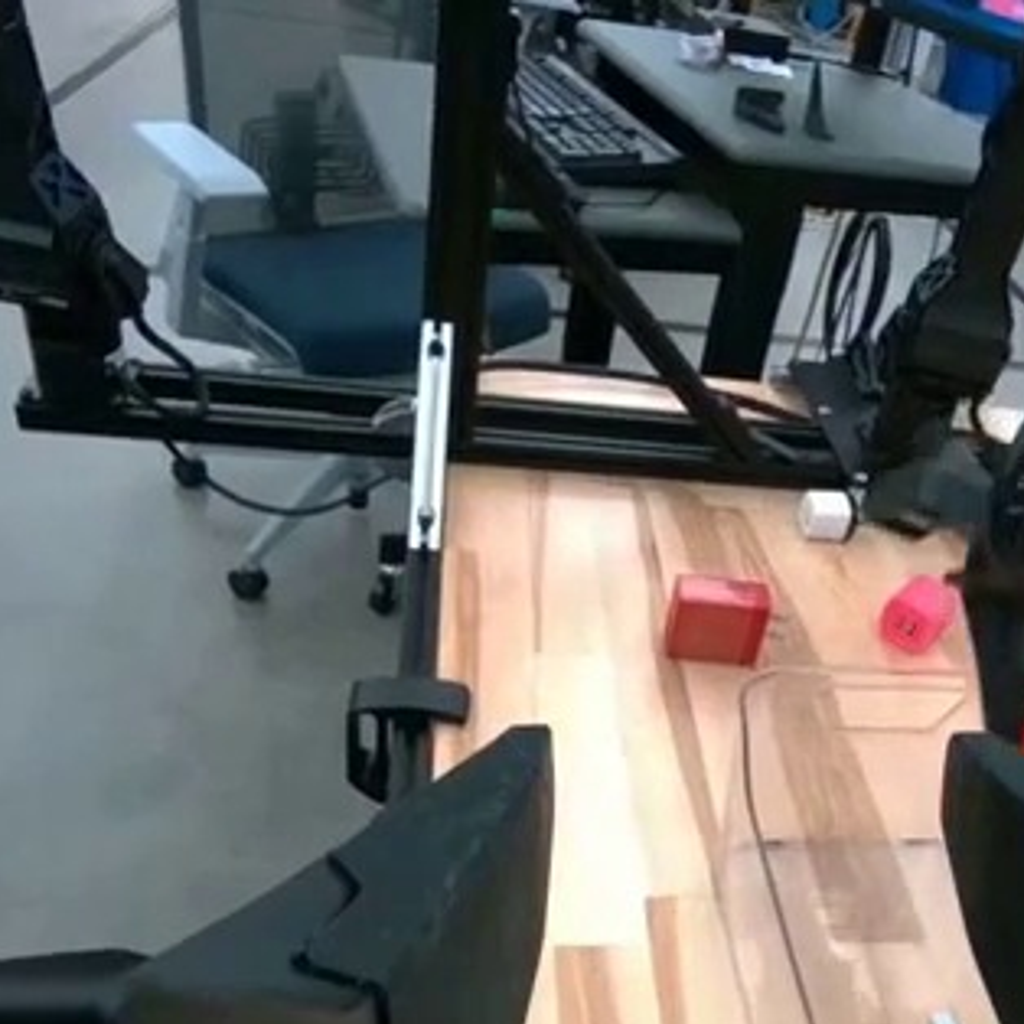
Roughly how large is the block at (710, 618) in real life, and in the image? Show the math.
Real span ≈ 5.8 cm
Edge pixels: (667, 613), (764, 626)
Span in the image = √((764 − 667)² + (626 − 613)²) = 98 px
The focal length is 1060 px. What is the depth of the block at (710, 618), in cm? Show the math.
Depth = focal length × real span ÷ span in the image = 1060 × 5.8 ÷ 98 = 62.7 cm
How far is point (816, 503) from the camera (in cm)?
77.5
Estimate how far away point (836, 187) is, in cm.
115.9
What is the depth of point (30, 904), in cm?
140.7
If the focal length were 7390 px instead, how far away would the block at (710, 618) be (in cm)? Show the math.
Depth = focal length × real span ÷ span in the image = 7390 × 5.8 ÷ 98 = 437.4 cm
